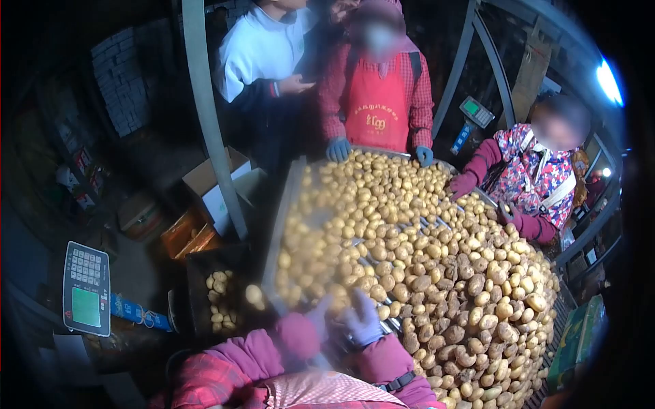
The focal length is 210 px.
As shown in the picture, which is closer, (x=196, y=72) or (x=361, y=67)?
(x=196, y=72)

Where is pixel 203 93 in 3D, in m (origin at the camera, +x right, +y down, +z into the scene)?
(-0.255, -0.248, 0.380)

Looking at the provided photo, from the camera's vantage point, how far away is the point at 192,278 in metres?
0.638

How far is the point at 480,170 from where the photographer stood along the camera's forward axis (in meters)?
0.688

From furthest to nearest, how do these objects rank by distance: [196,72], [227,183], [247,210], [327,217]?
[247,210], [327,217], [227,183], [196,72]

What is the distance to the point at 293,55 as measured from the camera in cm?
72.4

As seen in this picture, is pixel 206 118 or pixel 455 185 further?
pixel 455 185

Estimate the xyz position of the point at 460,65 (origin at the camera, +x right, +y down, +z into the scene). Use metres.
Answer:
(1.010, -0.961, 0.967)

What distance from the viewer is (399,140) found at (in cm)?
93.8

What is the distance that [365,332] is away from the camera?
1.139 ft

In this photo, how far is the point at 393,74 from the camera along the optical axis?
2.407 feet

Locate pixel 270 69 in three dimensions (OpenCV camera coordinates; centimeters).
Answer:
(-17.7, -52.3, 69.7)

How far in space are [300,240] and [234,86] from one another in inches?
23.80

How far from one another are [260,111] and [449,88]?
49.15 inches

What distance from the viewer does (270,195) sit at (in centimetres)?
129.8

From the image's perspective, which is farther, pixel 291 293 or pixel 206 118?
pixel 291 293

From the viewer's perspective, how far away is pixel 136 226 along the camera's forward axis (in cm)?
137.4

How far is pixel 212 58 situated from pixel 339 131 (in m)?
0.650

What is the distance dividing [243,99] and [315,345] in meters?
0.862

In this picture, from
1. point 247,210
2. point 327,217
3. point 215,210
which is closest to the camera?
point 327,217

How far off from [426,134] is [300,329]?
0.950 metres

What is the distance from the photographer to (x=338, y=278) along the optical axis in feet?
1.828

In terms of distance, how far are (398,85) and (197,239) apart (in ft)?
3.873
